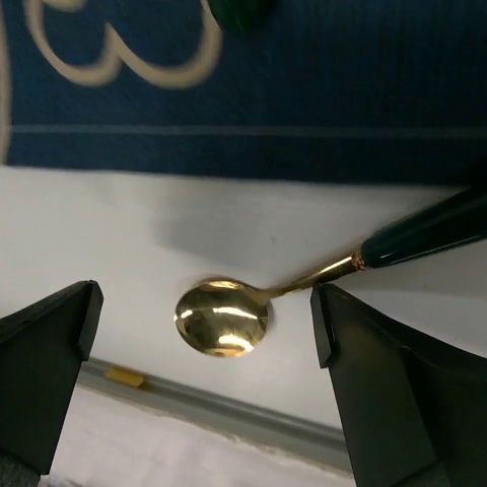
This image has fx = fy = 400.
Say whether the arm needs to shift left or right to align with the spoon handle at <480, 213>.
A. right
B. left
A. right
